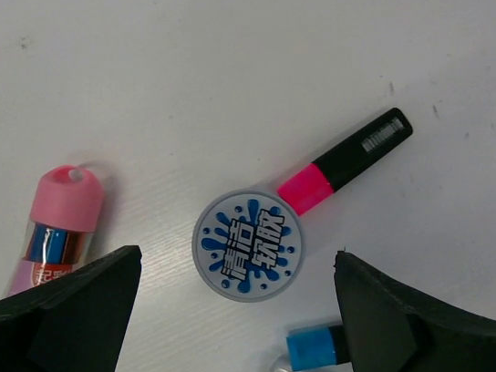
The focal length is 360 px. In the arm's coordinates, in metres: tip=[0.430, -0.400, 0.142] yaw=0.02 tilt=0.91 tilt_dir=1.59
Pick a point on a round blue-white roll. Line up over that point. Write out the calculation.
Round blue-white roll: pixel (248, 246)
Going straight down, the gripper lands at: (238, 250)
Offset right in the image ≈ 0.006 m
Offset up in the image ≈ 0.002 m
Image right, in the arm's axes = (cos(yaw), sin(yaw)) = (cos(0.02), sin(0.02)) = (1.000, 0.020)
Image up, in the arm's axes = (-sin(yaw), cos(yaw)) = (-0.020, 1.000)
Move = offset right × image right + offset up × image up = 0.006 × (1.000, 0.020) + 0.002 × (-0.020, 1.000) = (0.006, 0.002) m
New position = tip + move = (0.430, -0.400) + (0.006, 0.002) = (0.436, -0.398) m
Length of the move = √(0.006² + 0.002²) = 0.006 m
Lined up before moving (within 0.02 m)? 0.006 < 0.02, so yes
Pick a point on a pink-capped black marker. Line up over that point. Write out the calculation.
Pink-capped black marker: pixel (346, 161)
Going straight down, the gripper lands at: (238, 250)
Offset right in the image ≈ 0.073 m
Offset up in the image ≈ 0.060 m
Image right, in the arm's axes = (cos(yaw), sin(yaw)) = (cos(0.02), sin(0.02)) = (1.000, 0.020)
Image up, in the arm's axes = (-sin(yaw), cos(yaw)) = (-0.020, 1.000)
Move = offset right × image right + offset up × image up = 0.073 × (1.000, 0.020) + 0.060 × (-0.020, 1.000) = (0.072, 0.061) m
New position = tip + move = (0.430, -0.400) + (0.072, 0.061) = (0.502, -0.339) m
Length of the move = √(0.072² + 0.061²) = 0.094 m
Lined up before moving (within 0.02 m)? 0.094 ≥ 0.02, so no
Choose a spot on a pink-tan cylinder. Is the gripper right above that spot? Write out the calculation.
Pink-tan cylinder: pixel (56, 231)
Going straight down, the gripper lands at: (238, 250)
Offset right in the image ≈ -0.120 m
Offset up in the image ≈ 0.009 m
Image right, in the arm's axes = (cos(yaw), sin(yaw)) = (cos(0.02), sin(0.02)) = (1.000, 0.020)
Image up, in the arm's axes = (-sin(yaw), cos(yaw)) = (-0.020, 1.000)
Move = offset right × image right + offset up × image up = -0.120 × (1.000, 0.020) + 0.009 × (-0.020, 1.000) = (-0.120, 0.007) m
New position = tip + move = (0.430, -0.400) + (-0.120, 0.007) = (0.310, -0.393) m
Length of the move = √((-0.120)² + 0.007²) = 0.120 m
Lined up (within 0.02 m)? 0.120 ≥ 0.02, so no
